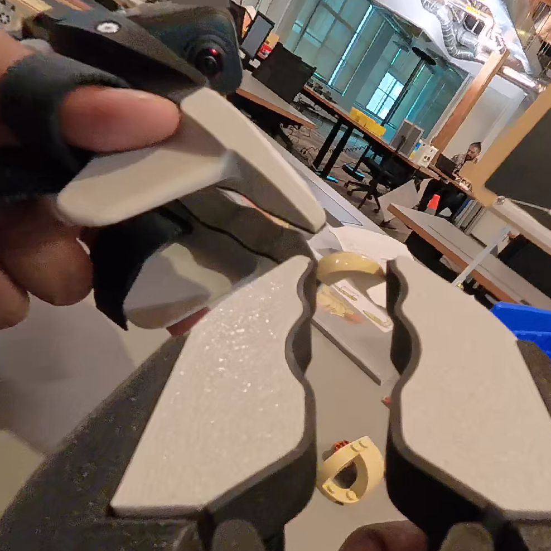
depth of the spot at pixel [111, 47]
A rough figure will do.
The depth of the spot at pixel [111, 47] is 6 inches.
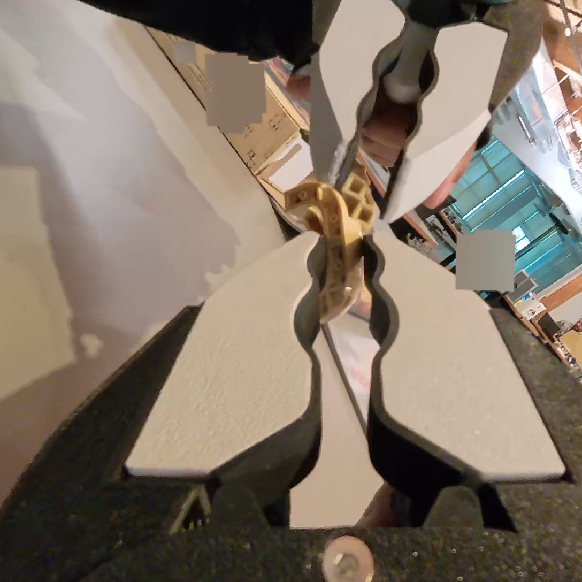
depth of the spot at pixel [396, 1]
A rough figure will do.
The depth of the spot at pixel [396, 1] is 6 inches.
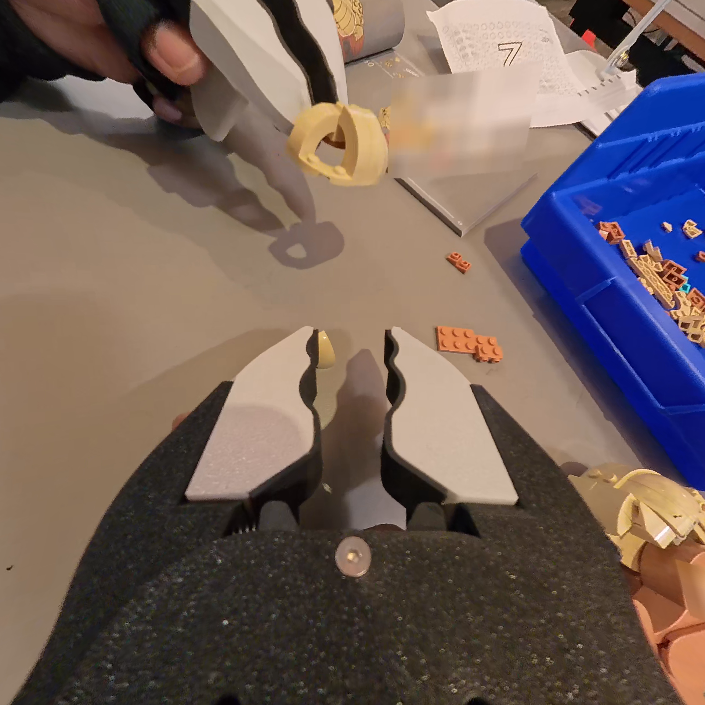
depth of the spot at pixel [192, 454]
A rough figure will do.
The depth of the spot at pixel [192, 454] is 3 inches.
